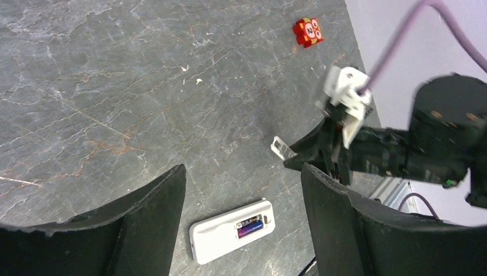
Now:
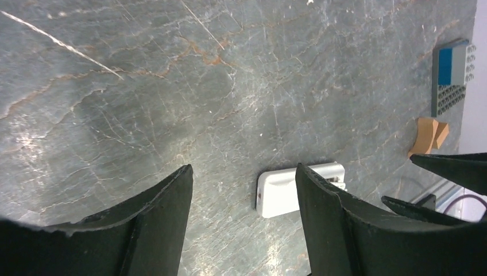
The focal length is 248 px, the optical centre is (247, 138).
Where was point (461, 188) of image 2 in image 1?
[405, 185]
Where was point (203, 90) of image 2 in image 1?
[118, 175]
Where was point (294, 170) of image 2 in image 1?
[221, 216]
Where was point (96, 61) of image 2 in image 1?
[16, 179]
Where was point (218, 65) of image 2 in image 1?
[127, 152]
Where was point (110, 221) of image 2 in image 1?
on the gripper
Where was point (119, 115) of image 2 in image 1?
[43, 215]
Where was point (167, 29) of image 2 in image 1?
[75, 138]
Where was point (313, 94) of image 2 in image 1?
[223, 149]
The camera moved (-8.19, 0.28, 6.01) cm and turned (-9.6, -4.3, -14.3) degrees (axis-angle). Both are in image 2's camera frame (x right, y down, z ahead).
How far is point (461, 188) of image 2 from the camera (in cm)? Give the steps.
Match in image 1: (405, 185)
Lens distortion: small
Without the rotation = (405, 185) rotated by (9.6, 4.3, 14.3) degrees = (415, 185)
Shift in x = 415 − 461 = -46 px
Pixels from centre = 415 − 247 = 168 px
Depth = (focal length × move right − pixels from centre × move ahead) ÷ shift = (248 × (-8.19) − 168 × 6.01) ÷ (-46) = (-2031.12 − 1009.68) ÷ (-46) = -3040.8 ÷ (-46) = 66.1 cm
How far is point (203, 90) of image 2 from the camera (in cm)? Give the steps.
Match in image 1: (118, 175)
Lens distortion: small
Without the rotation = (118, 175) rotated by (9.6, 4.3, 14.3) degrees = (141, 104)
Shift in x = 141 − 203 = -62 px
Pixels from centre = 141 − 247 = -106 px
Depth = (focal length × move right − pixels from centre × move ahead) ÷ shift = (248 × (-8.19) − (-106) × 6.01) ÷ (-62) = (-2031.12 − (-637.06)) ÷ (-62) = -1394.06 ÷ (-62) = 22.5 cm
